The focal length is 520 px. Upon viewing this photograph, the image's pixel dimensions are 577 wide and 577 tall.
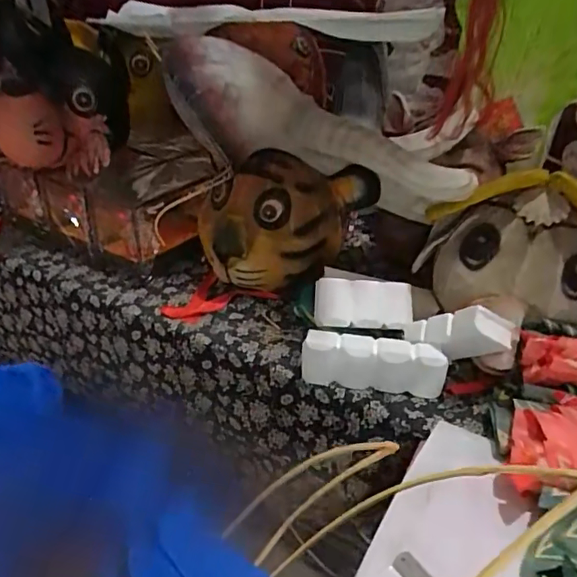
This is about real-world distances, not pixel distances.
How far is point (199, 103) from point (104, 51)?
73.5cm

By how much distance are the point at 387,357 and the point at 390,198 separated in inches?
17.04

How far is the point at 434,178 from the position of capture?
1.041 m

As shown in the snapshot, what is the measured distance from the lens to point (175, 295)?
1367 mm

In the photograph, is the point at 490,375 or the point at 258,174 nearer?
the point at 490,375

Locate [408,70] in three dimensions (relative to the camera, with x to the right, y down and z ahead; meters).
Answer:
(0.425, -0.774, 1.838)

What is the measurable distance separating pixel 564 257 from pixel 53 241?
4.555 feet

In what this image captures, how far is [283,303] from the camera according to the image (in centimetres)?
130.2

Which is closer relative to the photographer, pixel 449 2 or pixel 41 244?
pixel 449 2

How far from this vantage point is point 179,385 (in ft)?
4.376

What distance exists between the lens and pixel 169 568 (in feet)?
0.956

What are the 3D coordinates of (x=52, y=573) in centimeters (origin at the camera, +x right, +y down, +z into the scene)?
(-12.0, 14.5, 27.1)

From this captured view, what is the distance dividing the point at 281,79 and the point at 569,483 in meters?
0.930

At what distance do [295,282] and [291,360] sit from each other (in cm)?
21.5

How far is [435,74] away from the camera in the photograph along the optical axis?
1.833 metres

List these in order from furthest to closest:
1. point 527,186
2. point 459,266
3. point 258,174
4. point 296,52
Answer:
1. point 296,52
2. point 258,174
3. point 459,266
4. point 527,186

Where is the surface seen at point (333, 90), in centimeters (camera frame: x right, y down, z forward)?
(15.6, -68.4, 179.7)

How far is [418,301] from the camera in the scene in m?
1.215

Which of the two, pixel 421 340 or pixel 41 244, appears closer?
pixel 421 340

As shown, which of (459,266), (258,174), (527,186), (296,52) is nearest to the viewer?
(527,186)

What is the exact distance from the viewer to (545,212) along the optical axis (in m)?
1.048

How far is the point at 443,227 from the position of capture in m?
1.192

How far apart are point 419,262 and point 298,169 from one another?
378 mm
